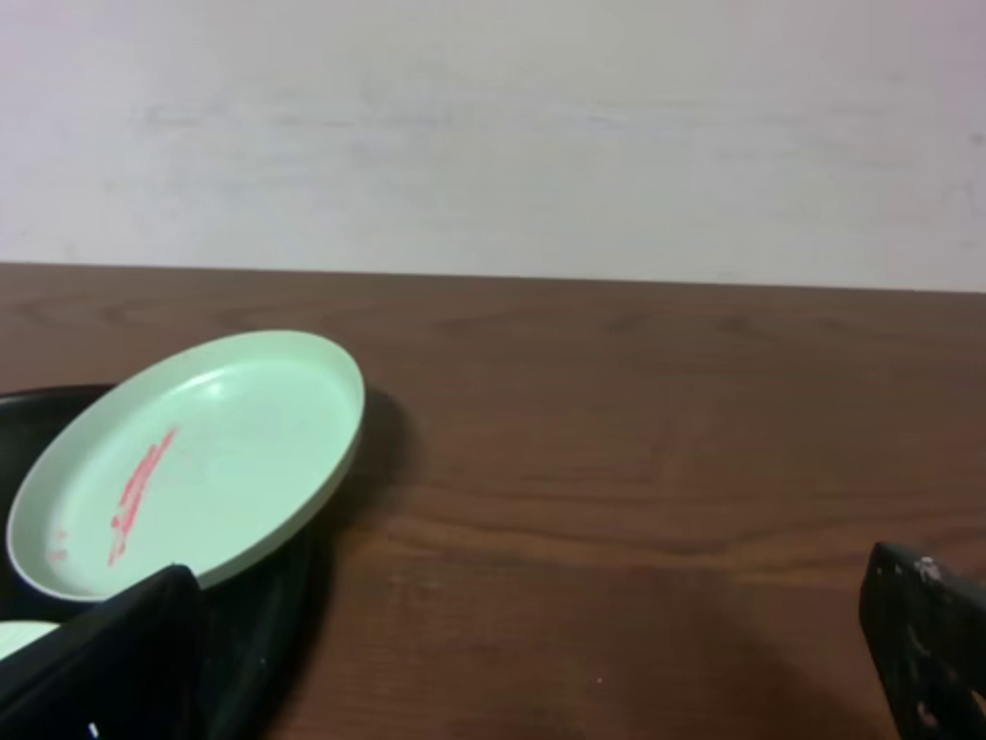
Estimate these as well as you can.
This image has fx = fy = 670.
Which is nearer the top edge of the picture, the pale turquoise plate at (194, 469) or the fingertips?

The pale turquoise plate at (194, 469)

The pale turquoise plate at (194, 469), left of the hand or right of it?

Left

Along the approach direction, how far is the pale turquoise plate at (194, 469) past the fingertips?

9.0 in

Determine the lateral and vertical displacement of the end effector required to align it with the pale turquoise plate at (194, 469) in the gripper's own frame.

Left 6.8 in and down 5.0 in

